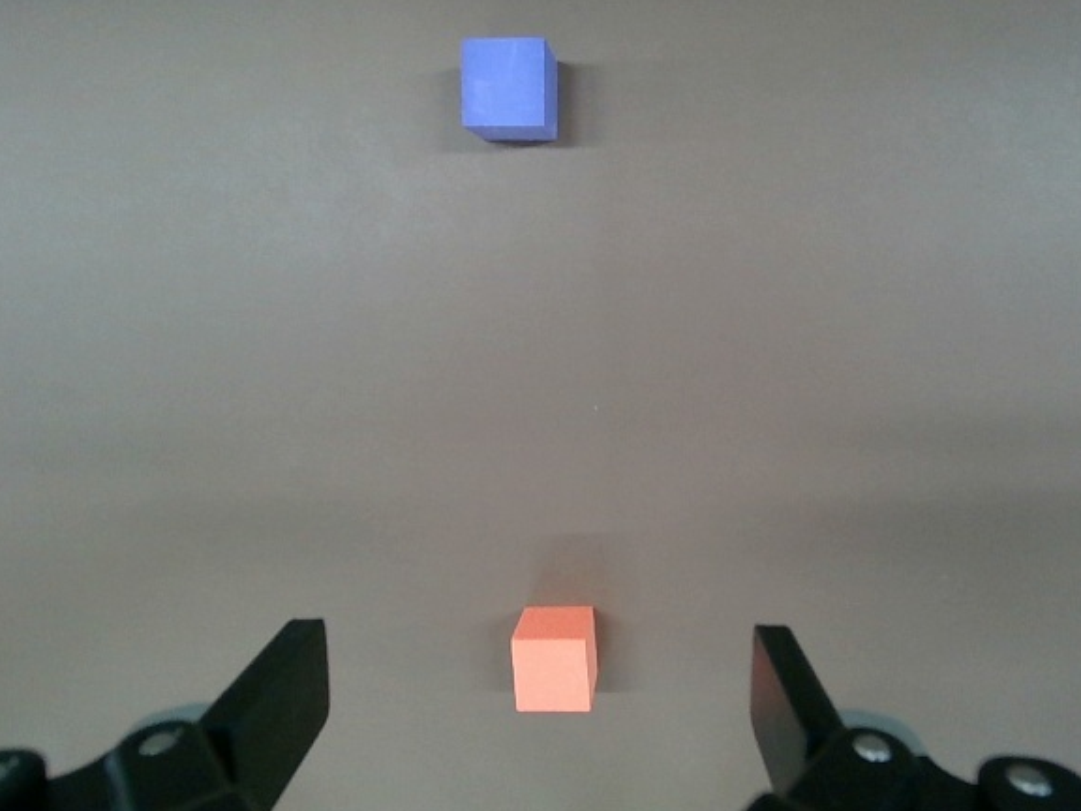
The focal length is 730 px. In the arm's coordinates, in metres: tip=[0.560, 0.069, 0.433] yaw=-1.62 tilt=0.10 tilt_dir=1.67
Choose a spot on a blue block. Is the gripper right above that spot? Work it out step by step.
Blue block: at (507, 72)
Where the gripper would land: (631, 377)
Gap right in the image ≈ -0.083 m
Gap up in the image ≈ 0.225 m
Image right, in the arm's axes = (cos(yaw), sin(yaw)) = (cos(-1.62), sin(-1.62)) = (-0.049, -0.999)
Image up, in the arm's axes = (-sin(yaw), cos(yaw)) = (0.999, -0.049)
Move = gap right × image right + gap up × image up = -0.083 × (-0.049, -0.999) + 0.225 × (0.999, -0.049) = (0.229, 0.072) m
Target = tip + move = (0.560, 0.069) + (0.229, 0.072) = (0.789, 0.141) m
Length of the move = √(0.229² + 0.072²) = 0.240 m
Lined up (within 0.02 m)? 0.240 ≥ 0.02, so no
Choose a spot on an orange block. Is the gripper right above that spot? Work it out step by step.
Orange block: at (554, 644)
Where the gripper would land: (631, 377)
Gap right in the image ≈ -0.058 m
Gap up in the image ≈ -0.207 m
Image right, in the arm's axes = (cos(yaw), sin(yaw)) = (cos(-1.62), sin(-1.62)) = (-0.049, -0.999)
Image up, in the arm's axes = (-sin(yaw), cos(yaw)) = (0.999, -0.049)
Move = gap right × image right + gap up × image up = -0.058 × (-0.049, -0.999) + (-0.207) × (0.999, -0.049) = (-0.204, 0.068) m
Target = tip + move = (0.560, 0.069) + (-0.204, 0.068) = (0.356, 0.137) m
Length of the move = √((-0.204)² + 0.068²) = 0.215 m
Lined up (within 0.02 m)? 0.215 ≥ 0.02, so no
